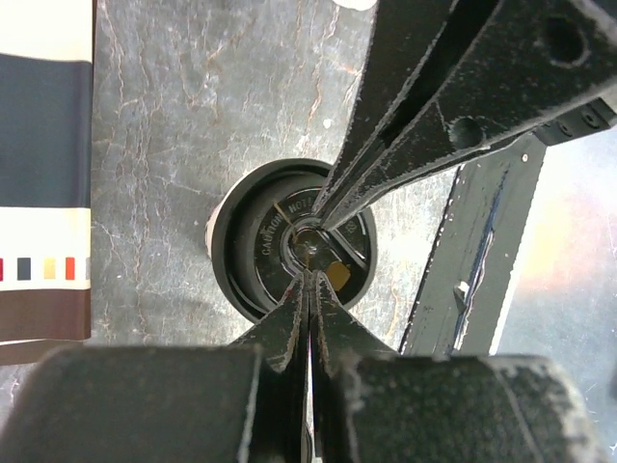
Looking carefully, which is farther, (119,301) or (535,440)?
(119,301)

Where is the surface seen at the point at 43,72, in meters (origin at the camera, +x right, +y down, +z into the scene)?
(-0.167, -0.099, 0.231)

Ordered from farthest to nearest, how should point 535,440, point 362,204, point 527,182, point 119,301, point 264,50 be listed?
1. point 527,182
2. point 264,50
3. point 119,301
4. point 362,204
5. point 535,440

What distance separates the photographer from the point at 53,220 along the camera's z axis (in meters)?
0.236

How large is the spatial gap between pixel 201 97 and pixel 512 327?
0.401 metres

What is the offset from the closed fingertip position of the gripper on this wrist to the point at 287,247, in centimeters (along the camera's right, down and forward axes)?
(-1.0, -1.2, 2.6)

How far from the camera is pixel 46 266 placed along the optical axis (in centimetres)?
23.6

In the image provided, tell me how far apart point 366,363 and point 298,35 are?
0.323m

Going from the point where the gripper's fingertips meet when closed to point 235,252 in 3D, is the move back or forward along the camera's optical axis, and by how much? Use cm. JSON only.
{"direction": "forward", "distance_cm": 2.1}

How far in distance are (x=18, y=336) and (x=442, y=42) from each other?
0.281m

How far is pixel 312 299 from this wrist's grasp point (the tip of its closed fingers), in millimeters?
37

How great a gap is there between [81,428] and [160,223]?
0.837 ft

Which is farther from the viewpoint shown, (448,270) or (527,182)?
(527,182)

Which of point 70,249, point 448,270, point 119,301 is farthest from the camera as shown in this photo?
point 448,270

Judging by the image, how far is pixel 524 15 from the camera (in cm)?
5.9

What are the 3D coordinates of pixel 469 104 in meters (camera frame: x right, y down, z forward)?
(0.033, -0.027, 0.080)

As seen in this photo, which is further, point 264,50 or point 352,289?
point 264,50

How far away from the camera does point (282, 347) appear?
0.254ft

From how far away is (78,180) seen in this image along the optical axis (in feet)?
0.776

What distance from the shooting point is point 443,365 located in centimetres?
3.3

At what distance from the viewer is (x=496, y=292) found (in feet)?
1.351

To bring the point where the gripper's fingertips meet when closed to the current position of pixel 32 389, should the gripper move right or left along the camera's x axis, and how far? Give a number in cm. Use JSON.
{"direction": "left", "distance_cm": 2.2}

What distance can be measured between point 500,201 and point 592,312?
0.744ft

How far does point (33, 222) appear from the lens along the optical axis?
0.233m

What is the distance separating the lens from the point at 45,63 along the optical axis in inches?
9.12

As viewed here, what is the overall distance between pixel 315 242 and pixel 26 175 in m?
0.188

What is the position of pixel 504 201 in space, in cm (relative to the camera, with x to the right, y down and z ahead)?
(20.9, -3.5, 41.2)
